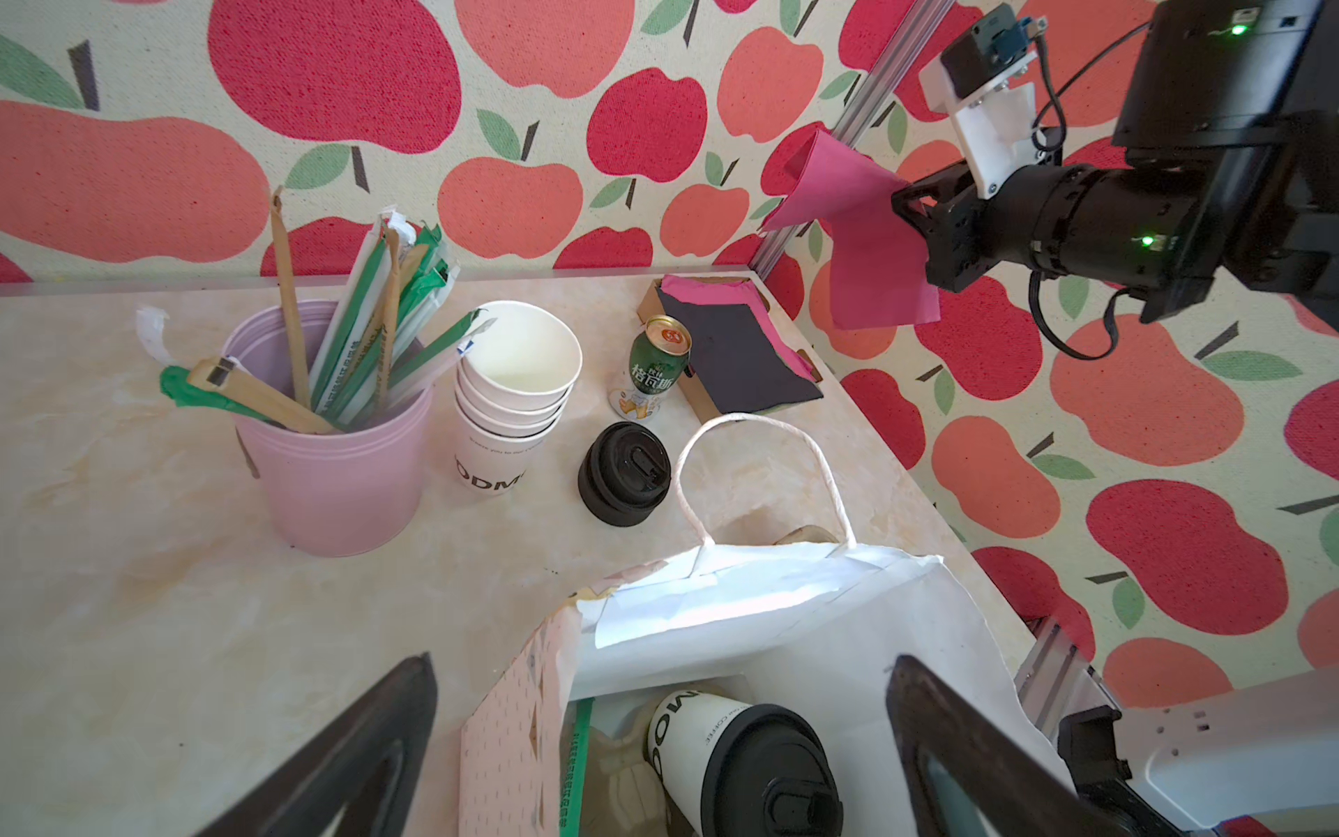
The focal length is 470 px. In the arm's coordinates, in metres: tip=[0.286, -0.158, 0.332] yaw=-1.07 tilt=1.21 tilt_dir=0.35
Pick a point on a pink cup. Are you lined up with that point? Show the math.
Pink cup: pixel (339, 465)
Going straight down, the gripper lands at: (561, 743)
Gap right in the image ≈ -0.125 m
Gap up in the image ≈ 0.139 m
Image right, in the arm's axes = (cos(yaw), sin(yaw)) = (cos(-1.07), sin(-1.07)) = (0.480, -0.877)
Image up, in the arm's axes = (-sin(yaw), cos(yaw)) = (0.877, 0.480)
Move = gap right × image right + gap up × image up = -0.125 × (0.480, -0.877) + 0.139 × (0.877, 0.480) = (0.062, 0.176) m
Target = tip + move = (0.286, -0.158) + (0.062, 0.176) = (0.348, 0.018) m
Length of the move = √(0.062² + 0.176²) = 0.187 m
Lined up (within 0.02 m)? 0.187 ≥ 0.02, so no
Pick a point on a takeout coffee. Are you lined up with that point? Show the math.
Takeout coffee: pixel (730, 762)
Going straight down, the gripper lands at: (561, 743)
Gap right in the image ≈ 0.123 m
Gap up in the image ≈ 0.011 m (as if seen from straight overhead; perspective puts the point's pixel below the landing spot)
Image right, in the arm's axes = (cos(yaw), sin(yaw)) = (cos(-1.07), sin(-1.07)) = (0.480, -0.877)
Image up, in the arm's axes = (-sin(yaw), cos(yaw)) = (0.877, 0.480)
Move = gap right × image right + gap up × image up = 0.123 × (0.480, -0.877) + 0.011 × (0.877, 0.480) = (0.069, -0.103) m
Target = tip + move = (0.286, -0.158) + (0.069, -0.103) = (0.355, -0.261) m
Length of the move = √(0.069² + (-0.103)²) = 0.124 m
Lined up (within 0.02 m)? 0.124 ≥ 0.02, so no
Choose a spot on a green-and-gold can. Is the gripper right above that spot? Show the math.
Green-and-gold can: pixel (653, 371)
Going straight down, the gripper lands at: (561, 743)
Gap right in the image ≈ 0.093 m
Gap up in the image ≈ 0.334 m
Image right, in the arm's axes = (cos(yaw), sin(yaw)) = (cos(-1.07), sin(-1.07)) = (0.480, -0.877)
Image up, in the arm's axes = (-sin(yaw), cos(yaw)) = (0.877, 0.480)
Move = gap right × image right + gap up × image up = 0.093 × (0.480, -0.877) + 0.334 × (0.877, 0.480) = (0.338, 0.079) m
Target = tip + move = (0.286, -0.158) + (0.338, 0.079) = (0.624, -0.079) m
Length of the move = √(0.338² + 0.079²) = 0.347 m
Lined up (within 0.02 m)? 0.347 ≥ 0.02, so no
